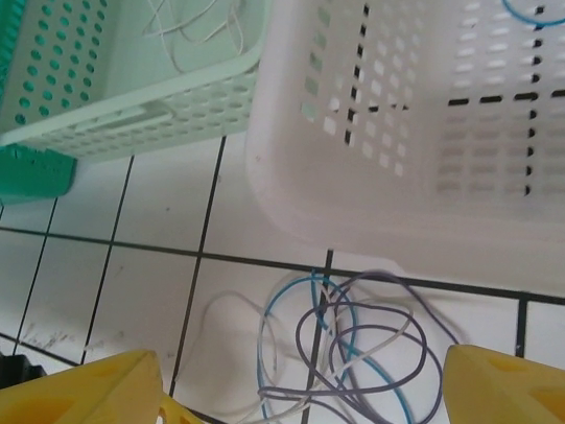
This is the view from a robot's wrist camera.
Question: distance from camera to point (426, 84)?
(A) 8.9 in
(B) 4.3 in
Answer: (A)

Question: Which is closer to the camera if you compare point (85, 101) and point (120, 344)?
(A) point (85, 101)
(B) point (120, 344)
Answer: (B)

Question: Looking at this photo, what's the depth of point (439, 25)?
(A) 5.8 in
(B) 9.0 in
Answer: (B)

Question: Along the viewing direction, how far away is point (331, 233)?
(A) 0.9 in
(B) 5.0 in
(C) 1.6 in
(D) 2.9 in
Answer: (B)

Question: what is distance of point (85, 162) to the camera
(A) 15.5 in
(B) 65.9 in
(C) 135.9 in
(D) 32.0 in
Answer: (A)

Question: Compute the depth of point (27, 179) in camera coordinates.
(A) 13.9 in
(B) 20.5 in
Answer: (A)

